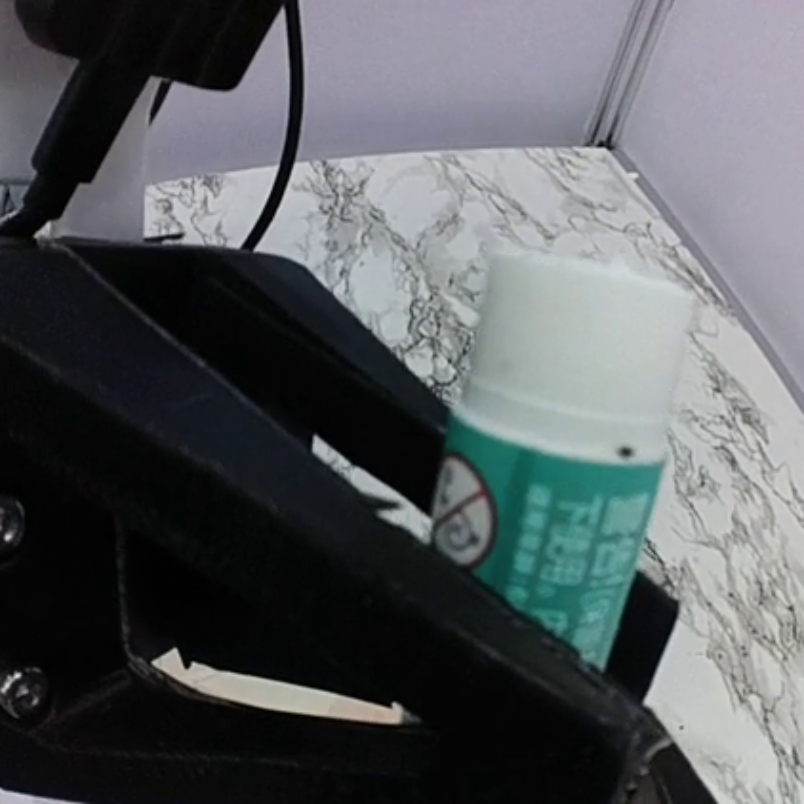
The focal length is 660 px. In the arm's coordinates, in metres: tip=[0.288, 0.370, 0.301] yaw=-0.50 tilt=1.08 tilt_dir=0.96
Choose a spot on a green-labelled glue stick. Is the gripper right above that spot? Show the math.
Green-labelled glue stick: pixel (549, 482)
Going straight down, the gripper lands at: (483, 764)
Offset right in the image ≈ -0.008 m (measured parallel to the ground, though from here the point appears right of the landing spot)
Offset up in the image ≈ 0.014 m
Image right, in the arm's axes = (cos(yaw), sin(yaw)) = (cos(-0.50), sin(-0.50)) = (0.878, -0.479)
Image up, in the arm's axes = (-sin(yaw), cos(yaw)) = (0.479, 0.878)
Move = offset right · image right + offset up · image up = -0.008 · (0.878, -0.479) + 0.014 · (0.479, 0.878) = (0.000, 0.016) m
Target = tip + move = (0.288, 0.370) + (0.000, 0.016) = (0.288, 0.386) m
Length of the move = √(0.000² + 0.016²) = 0.016 m
Lined up (within 0.02 m)? 0.016 < 0.02, so yes
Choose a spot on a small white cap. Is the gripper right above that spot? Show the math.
Small white cap: pixel (578, 336)
Going straight down, the gripper lands at: (483, 764)
Offset right in the image ≈ -0.008 m (measured parallel to the ground, though from here the point appears right of the landing spot)
Offset up in the image ≈ 0.022 m
Image right, in the arm's axes = (cos(yaw), sin(yaw)) = (cos(-0.50), sin(-0.50)) = (0.878, -0.479)
Image up, in the arm's axes = (-sin(yaw), cos(yaw)) = (0.479, 0.878)
Move = offset right · image right + offset up · image up = -0.008 · (0.878, -0.479) + 0.022 · (0.479, 0.878) = (0.004, 0.023) m
Target = tip + move = (0.288, 0.370) + (0.004, 0.023) = (0.292, 0.393) m
Length of the move = √(0.004² + 0.023²) = 0.023 m
Lined up (within 0.02 m)? 0.023 ≥ 0.02, so no
